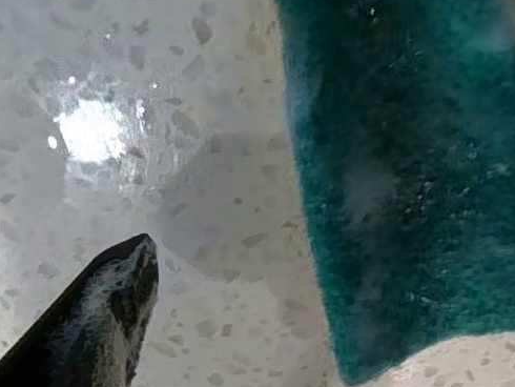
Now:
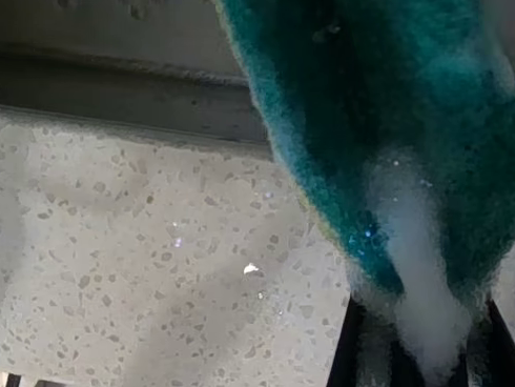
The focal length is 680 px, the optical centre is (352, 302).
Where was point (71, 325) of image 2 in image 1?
out of view
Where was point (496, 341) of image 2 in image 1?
on the gripper
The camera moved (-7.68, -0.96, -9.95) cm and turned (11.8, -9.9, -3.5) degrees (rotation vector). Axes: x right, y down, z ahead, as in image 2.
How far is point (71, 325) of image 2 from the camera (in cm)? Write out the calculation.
In image 1: out of view, so can't triangulate
Depth by eye ≈ 26.4 cm
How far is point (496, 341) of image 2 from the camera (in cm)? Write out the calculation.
In image 1: it moves with the camera, so can't triangulate
Depth by eye ≈ 10.0 cm
